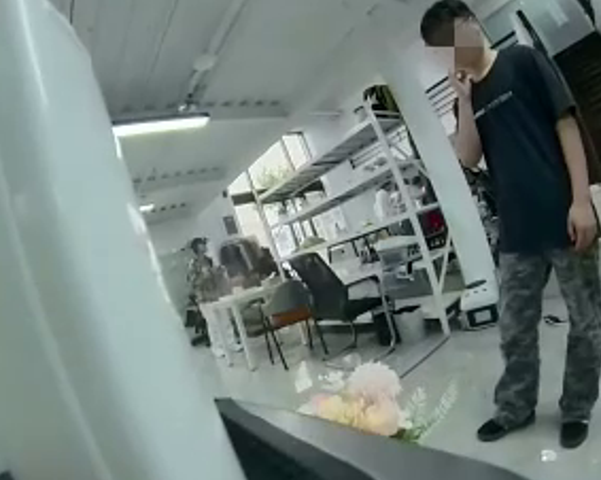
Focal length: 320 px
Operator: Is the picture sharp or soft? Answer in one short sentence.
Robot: The picture is soft and a bit blurry, with little fine detail.
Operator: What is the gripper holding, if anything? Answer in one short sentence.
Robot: No object can be clearly seen held in a gripper in this view.
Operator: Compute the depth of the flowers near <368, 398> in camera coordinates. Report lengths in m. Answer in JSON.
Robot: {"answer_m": 0.60}
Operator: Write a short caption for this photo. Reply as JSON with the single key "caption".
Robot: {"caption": "A tilted view of a bright workspace with a person standing near metal shelves, chairs, a table and a bunch of pale flowers"}
